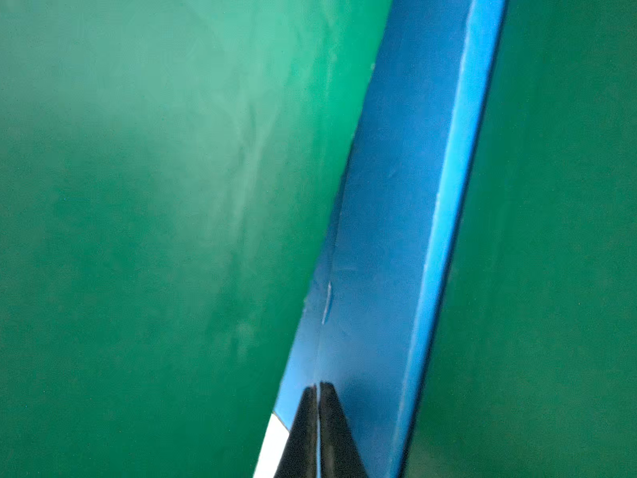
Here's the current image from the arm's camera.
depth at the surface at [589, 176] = 6 centimeters
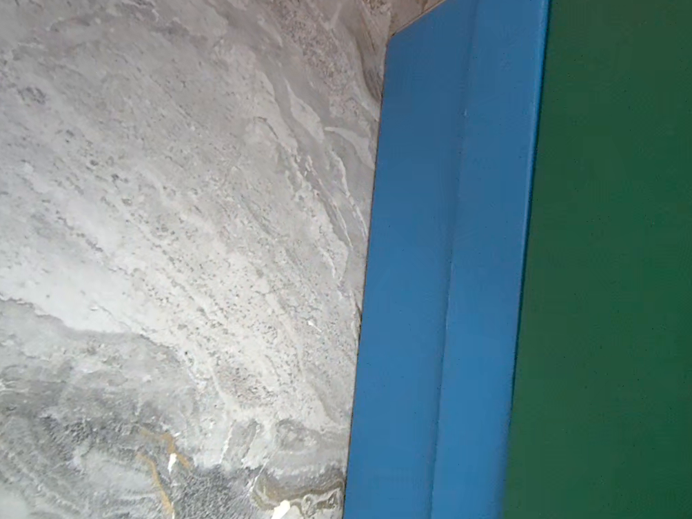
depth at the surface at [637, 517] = 12 centimeters
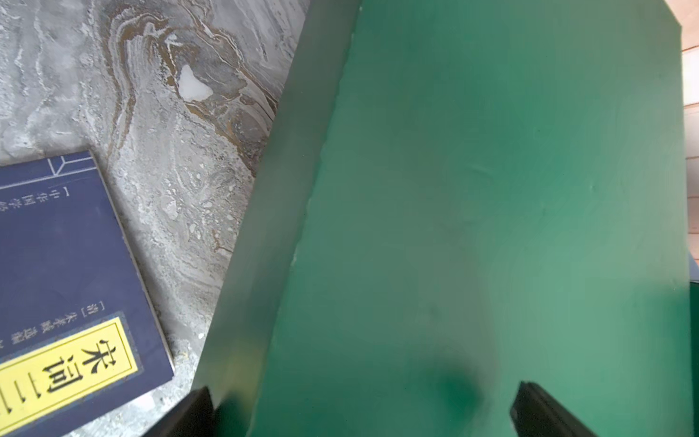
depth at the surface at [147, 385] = 19 centimeters
